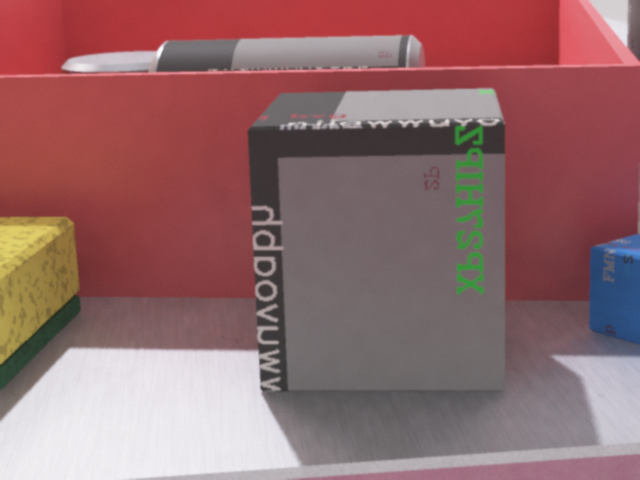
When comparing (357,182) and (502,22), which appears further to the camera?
(502,22)

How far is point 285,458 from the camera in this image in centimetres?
30.1

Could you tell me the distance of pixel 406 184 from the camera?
1.068 ft

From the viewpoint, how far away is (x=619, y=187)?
1.321 feet

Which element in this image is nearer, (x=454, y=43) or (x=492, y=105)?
(x=492, y=105)

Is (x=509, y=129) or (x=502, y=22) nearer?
(x=509, y=129)

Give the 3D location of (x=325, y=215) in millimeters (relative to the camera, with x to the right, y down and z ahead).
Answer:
(1, -6, 330)

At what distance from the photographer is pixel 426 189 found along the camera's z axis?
0.325 m

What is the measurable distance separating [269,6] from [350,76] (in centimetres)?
61.1

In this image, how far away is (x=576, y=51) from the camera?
0.705 m

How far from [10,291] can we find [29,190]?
82 millimetres

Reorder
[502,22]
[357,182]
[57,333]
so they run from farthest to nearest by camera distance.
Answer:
[502,22], [57,333], [357,182]

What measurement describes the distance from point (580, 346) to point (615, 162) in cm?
6.5

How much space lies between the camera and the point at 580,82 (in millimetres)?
396

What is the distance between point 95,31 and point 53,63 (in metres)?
0.045

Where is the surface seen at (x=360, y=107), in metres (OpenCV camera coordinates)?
(0.011, -0.036, 0.352)

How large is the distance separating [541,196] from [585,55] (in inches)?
9.01

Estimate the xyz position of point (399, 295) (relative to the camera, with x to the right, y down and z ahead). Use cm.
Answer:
(2.1, 1.4, 33.3)

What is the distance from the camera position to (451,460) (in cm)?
29.8

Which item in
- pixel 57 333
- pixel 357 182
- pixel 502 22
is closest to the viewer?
pixel 357 182

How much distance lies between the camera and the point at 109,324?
0.407 m

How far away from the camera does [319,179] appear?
327 millimetres

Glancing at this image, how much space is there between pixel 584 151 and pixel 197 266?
0.432 ft
